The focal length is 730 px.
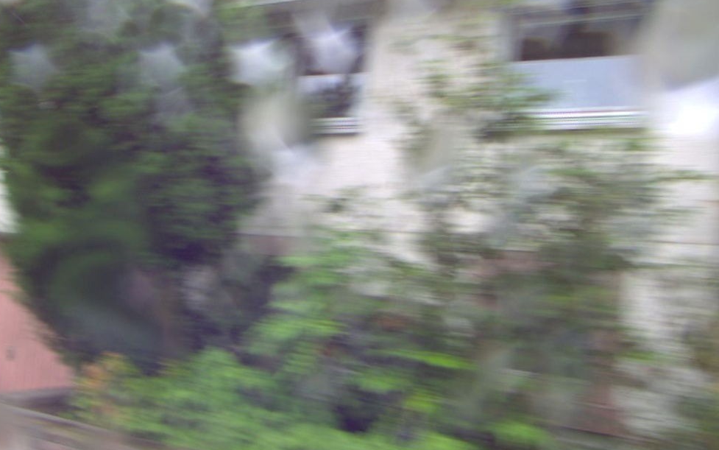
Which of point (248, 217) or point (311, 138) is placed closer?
point (248, 217)

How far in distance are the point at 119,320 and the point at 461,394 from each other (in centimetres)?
229

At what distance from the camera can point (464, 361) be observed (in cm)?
462

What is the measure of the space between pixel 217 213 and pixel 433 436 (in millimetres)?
1893

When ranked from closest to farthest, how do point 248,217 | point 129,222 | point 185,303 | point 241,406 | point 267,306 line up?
point 241,406 < point 129,222 < point 248,217 < point 185,303 < point 267,306

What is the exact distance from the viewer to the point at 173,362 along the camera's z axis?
480 centimetres

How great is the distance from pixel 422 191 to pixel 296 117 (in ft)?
2.91

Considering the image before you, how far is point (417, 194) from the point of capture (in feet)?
15.3

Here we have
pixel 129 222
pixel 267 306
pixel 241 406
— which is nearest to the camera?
pixel 241 406

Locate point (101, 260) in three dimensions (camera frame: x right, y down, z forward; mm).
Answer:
(-1582, 197, 4281)

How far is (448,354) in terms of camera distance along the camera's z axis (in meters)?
4.14

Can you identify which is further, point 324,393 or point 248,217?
point 248,217

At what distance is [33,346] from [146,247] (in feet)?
11.9

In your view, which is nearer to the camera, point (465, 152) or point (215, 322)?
point (465, 152)

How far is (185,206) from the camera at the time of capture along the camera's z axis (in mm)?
4324

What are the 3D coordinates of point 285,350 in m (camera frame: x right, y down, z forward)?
(-0.45, 0.72, 4.30)

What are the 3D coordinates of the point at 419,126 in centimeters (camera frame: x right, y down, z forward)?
(33, -55, 451)

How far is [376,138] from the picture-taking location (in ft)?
19.3

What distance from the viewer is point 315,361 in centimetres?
414

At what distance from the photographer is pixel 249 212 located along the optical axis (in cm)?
479

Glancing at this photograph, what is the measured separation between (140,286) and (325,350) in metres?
1.31

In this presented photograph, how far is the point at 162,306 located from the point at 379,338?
1.51m

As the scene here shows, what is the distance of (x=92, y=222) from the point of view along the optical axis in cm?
442
